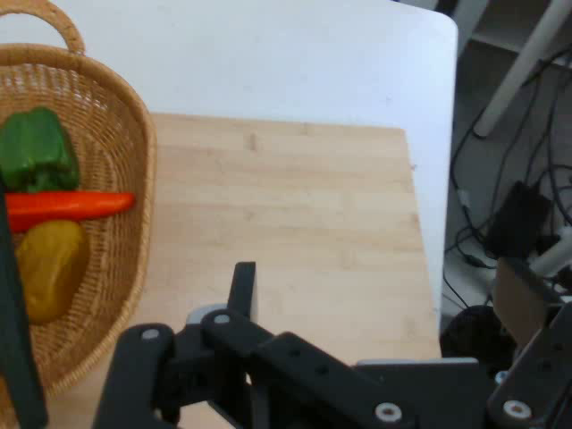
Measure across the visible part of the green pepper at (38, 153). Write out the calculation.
Actual size ≈ 8.2 cm
Edges: (36, 108), (40, 190)
Apparent size = √((40 - 36)² + (190 - 108)²) = 82 px
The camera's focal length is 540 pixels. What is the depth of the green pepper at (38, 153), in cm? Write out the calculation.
Depth = focal length · actual size / apparent size = 540 · 8.2 / 82 = 54.0 cm
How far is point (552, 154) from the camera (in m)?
1.85
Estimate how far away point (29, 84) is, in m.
0.58
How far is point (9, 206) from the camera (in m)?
0.50
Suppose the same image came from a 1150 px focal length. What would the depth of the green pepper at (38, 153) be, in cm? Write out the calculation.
Depth = focal length · actual size / apparent size = 1150 · 8.2 / 82 = 115.0 cm
